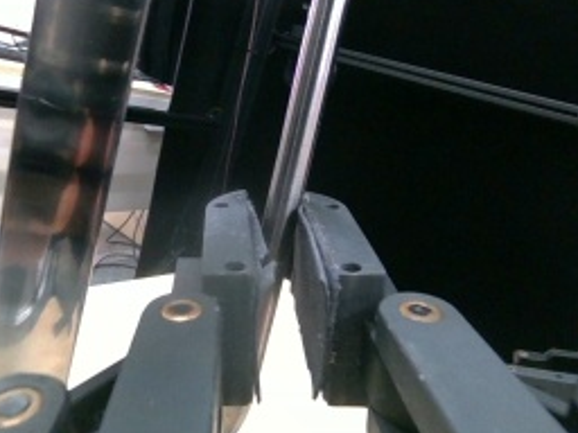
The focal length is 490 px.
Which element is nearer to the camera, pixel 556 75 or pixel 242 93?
pixel 556 75

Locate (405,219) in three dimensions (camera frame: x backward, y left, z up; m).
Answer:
(-1.297, -0.289, -0.008)

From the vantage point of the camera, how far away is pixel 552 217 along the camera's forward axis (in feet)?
3.70

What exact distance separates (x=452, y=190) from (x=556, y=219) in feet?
0.72

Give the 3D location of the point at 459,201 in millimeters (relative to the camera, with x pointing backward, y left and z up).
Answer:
(-1226, -399, 36)

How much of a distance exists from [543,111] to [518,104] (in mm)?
51

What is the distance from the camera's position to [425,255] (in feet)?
4.17

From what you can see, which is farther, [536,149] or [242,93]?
[242,93]

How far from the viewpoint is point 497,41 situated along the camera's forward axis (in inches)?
45.93

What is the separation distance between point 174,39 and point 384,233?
1167 millimetres

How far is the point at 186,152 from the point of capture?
1.40m

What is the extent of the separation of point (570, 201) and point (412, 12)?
1.909 feet

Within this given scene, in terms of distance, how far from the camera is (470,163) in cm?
120.8

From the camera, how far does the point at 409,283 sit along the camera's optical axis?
4.265ft

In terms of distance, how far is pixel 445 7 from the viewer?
1223 mm

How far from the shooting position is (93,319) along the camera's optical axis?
0.46 metres

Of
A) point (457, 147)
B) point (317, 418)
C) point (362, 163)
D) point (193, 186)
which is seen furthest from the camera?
point (193, 186)
